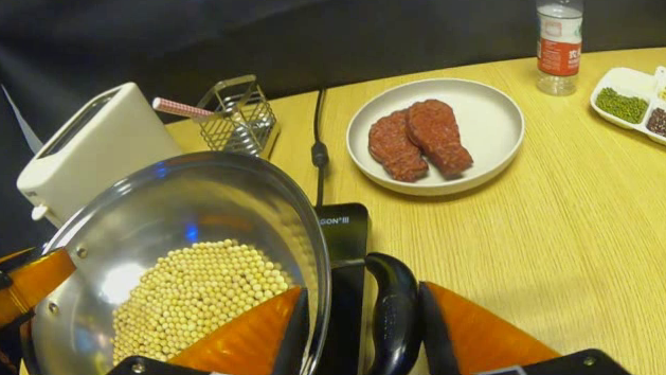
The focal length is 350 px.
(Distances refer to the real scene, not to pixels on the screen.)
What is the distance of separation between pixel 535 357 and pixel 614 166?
12.35 inches

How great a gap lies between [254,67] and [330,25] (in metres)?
0.149

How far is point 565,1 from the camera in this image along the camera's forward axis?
273 millimetres

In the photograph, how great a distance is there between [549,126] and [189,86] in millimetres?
574

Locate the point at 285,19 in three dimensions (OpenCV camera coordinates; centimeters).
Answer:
(-7.5, -28.2, 44.9)

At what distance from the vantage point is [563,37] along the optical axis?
0.304m

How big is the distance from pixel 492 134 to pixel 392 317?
12.38 inches

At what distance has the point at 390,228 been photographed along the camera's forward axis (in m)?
0.318

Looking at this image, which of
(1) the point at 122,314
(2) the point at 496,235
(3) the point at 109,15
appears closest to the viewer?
(1) the point at 122,314

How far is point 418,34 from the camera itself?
1.478 ft

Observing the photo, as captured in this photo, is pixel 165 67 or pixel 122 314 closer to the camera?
pixel 122 314

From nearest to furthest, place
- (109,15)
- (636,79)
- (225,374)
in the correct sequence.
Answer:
(225,374), (636,79), (109,15)

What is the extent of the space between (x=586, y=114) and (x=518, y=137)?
127 mm

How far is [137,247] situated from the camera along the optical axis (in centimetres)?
25.1

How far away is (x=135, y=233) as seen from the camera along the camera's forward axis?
25.3 cm

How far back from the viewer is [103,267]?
9.20 inches

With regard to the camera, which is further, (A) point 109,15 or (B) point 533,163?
(A) point 109,15

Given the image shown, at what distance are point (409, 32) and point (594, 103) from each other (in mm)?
292

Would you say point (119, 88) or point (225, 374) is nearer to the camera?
point (225, 374)

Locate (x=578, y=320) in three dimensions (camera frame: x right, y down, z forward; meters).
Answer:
(0.181, 0.122, 0.190)

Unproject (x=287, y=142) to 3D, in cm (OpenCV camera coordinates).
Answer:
(-6.2, -6.8, 45.0)

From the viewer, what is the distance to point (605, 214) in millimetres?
240

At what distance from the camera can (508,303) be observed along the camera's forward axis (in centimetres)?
22.6
